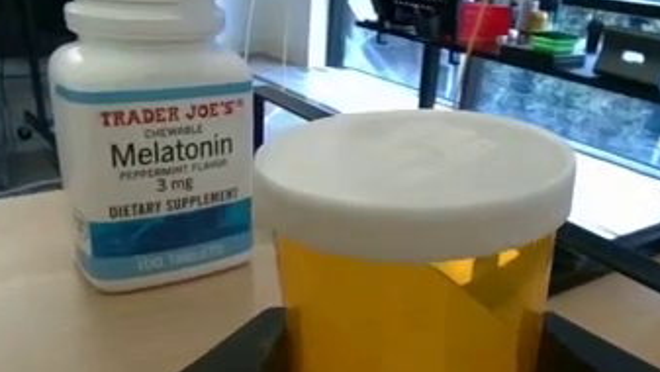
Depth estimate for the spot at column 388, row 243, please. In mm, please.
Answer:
Around 84 mm
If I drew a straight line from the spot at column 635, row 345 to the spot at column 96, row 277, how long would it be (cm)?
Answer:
Around 37.2 cm
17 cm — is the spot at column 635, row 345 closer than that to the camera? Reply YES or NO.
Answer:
NO
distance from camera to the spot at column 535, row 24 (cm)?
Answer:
Around 220.1 cm
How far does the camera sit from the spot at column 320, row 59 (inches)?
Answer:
Around 147.6 in
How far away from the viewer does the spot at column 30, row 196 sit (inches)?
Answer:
Around 9.1 in
